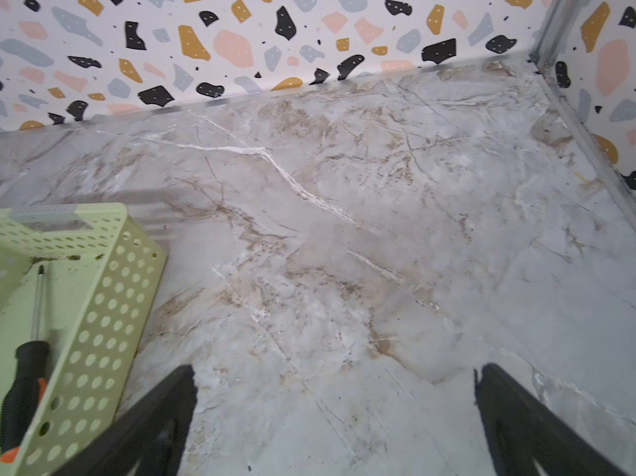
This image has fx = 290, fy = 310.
Is the screwdriver positioned to the left or right of the gripper in this frame?
I'm going with left.

Forward gap along the gripper's axis between gripper tips and the screwdriver, in cm?
Around 11 cm forward.

